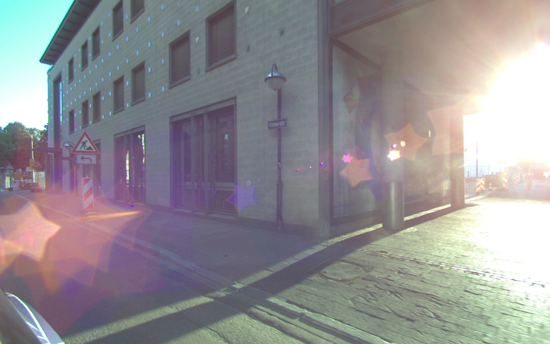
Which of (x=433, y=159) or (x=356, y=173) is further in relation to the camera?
(x=433, y=159)

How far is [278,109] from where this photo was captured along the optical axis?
22.3 feet

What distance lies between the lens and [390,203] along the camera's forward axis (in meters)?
8.42

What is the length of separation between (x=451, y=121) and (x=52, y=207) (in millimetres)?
18829

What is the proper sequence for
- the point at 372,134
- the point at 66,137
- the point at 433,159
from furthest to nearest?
1. the point at 66,137
2. the point at 433,159
3. the point at 372,134

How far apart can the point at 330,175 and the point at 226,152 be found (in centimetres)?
1376

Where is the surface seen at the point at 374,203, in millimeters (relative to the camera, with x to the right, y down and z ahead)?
(2571, 778, 7696)

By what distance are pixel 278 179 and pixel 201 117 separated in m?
4.07

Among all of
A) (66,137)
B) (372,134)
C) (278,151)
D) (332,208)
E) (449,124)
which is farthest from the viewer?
(66,137)

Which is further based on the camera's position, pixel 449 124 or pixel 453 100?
pixel 449 124

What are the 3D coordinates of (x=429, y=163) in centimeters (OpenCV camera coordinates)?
(577, -31, 1116)

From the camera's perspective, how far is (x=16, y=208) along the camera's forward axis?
14402 mm

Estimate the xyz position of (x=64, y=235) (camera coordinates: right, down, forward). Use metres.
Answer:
(-5.58, 1.64, 7.66)

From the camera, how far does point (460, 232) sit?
22.6ft

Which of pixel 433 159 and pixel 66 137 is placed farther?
pixel 66 137

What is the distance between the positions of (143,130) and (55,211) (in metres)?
5.54

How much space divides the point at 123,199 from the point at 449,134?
1560cm

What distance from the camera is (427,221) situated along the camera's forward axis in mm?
8515

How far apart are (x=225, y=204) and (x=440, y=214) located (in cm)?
721

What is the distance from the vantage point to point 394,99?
23.4ft

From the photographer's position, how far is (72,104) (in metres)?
20.6

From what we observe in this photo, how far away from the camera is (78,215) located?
10.9 m

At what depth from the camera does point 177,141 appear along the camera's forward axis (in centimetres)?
1065
